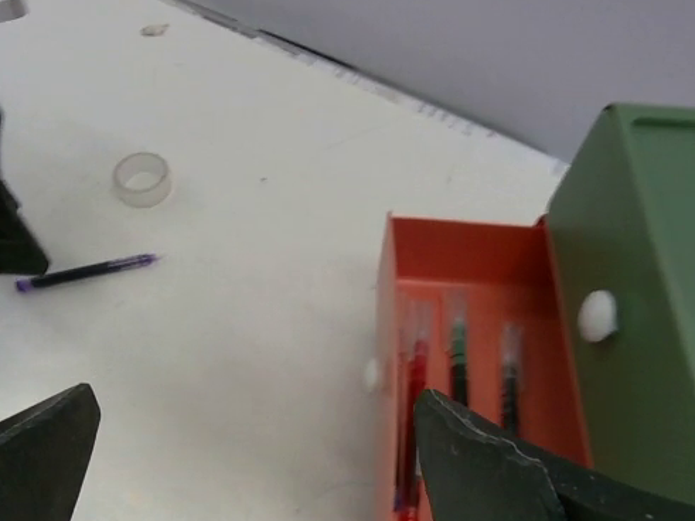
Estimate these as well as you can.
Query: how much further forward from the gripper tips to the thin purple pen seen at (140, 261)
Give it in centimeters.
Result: 26.6 centimeters
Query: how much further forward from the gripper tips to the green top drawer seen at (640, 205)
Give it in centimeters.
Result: 9.5 centimeters
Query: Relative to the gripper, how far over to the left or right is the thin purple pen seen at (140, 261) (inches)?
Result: left 4.4 inches
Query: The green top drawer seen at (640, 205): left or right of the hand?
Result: right
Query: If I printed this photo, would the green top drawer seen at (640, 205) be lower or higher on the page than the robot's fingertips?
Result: higher
